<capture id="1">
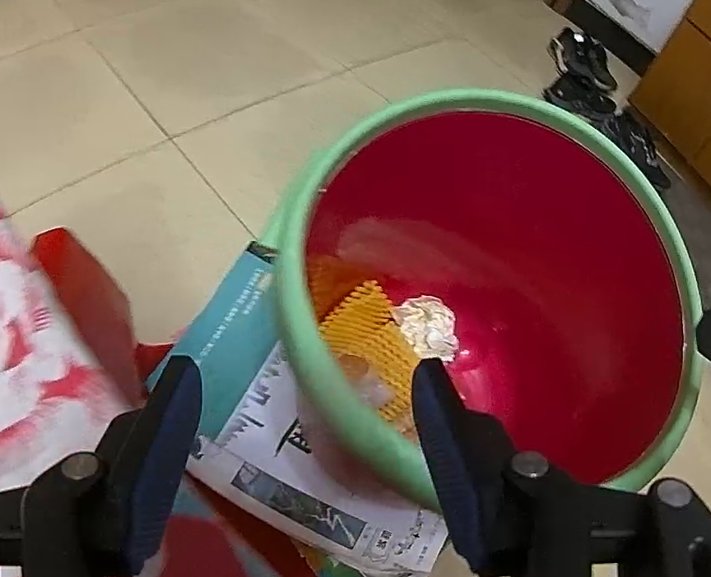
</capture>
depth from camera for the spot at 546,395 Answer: 15.4 in
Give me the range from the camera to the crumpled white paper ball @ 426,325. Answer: 17.5 in
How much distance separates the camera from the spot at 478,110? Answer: 11.5 in
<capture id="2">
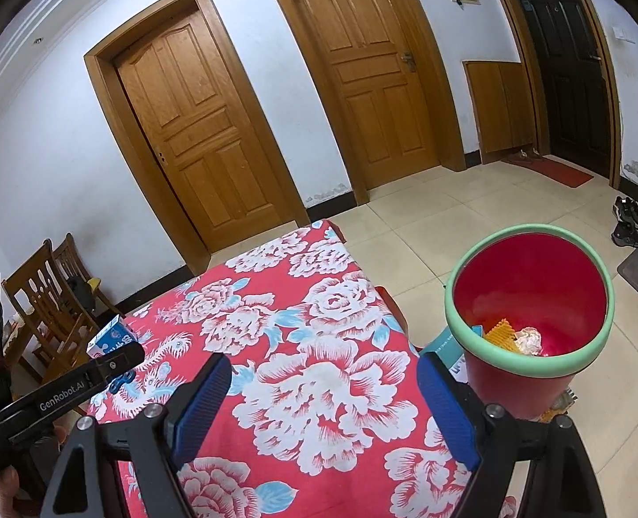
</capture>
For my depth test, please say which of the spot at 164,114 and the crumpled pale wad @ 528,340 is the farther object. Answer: the spot at 164,114
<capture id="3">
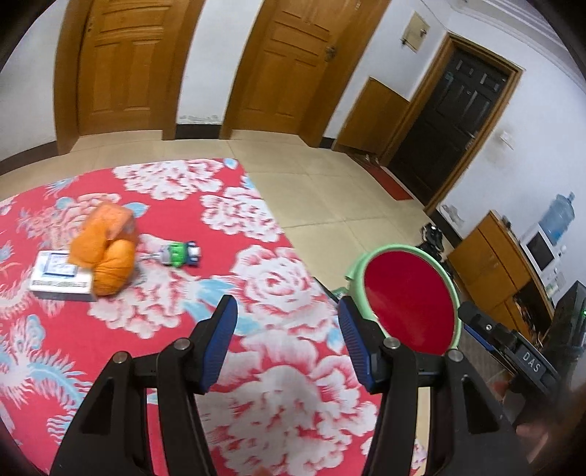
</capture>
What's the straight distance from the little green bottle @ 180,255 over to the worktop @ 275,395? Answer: 6.3 in
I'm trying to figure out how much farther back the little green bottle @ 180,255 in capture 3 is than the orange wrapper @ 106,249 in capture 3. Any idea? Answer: 2.2 in
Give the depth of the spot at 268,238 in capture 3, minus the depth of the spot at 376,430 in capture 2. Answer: 3.9 in
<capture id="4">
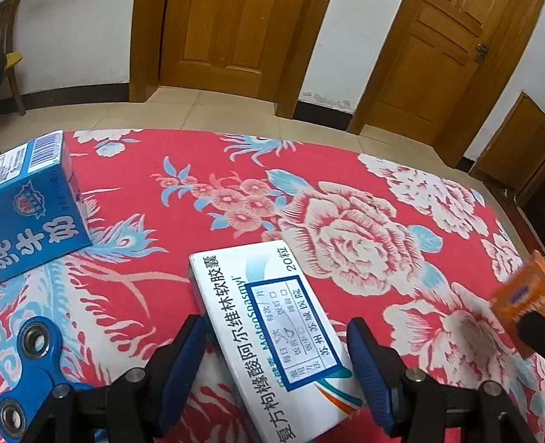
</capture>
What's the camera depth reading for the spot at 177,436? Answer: 3.5 in
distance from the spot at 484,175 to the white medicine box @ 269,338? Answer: 98.8 in
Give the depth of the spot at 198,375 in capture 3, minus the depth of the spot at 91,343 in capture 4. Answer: -1.7 in
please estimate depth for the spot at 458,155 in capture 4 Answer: 68.0 in
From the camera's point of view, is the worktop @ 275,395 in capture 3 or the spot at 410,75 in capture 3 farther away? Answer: the spot at 410,75 in capture 3
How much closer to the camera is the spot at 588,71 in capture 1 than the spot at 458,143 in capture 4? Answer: 9.5 in
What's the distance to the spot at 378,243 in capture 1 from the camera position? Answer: 15.3 in
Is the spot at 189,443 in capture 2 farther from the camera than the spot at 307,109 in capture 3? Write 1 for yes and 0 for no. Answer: 0
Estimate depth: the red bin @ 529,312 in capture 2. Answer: 15.2 in
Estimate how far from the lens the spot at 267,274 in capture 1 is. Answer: 19.3 in
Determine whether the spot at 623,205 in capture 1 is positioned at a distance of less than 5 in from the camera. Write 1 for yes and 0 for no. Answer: 0
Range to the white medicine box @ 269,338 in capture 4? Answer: 3.9 in
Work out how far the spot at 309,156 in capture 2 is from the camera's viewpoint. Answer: 66.6 in
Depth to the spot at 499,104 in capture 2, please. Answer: 62.2 in
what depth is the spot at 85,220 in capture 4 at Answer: 5.5 in
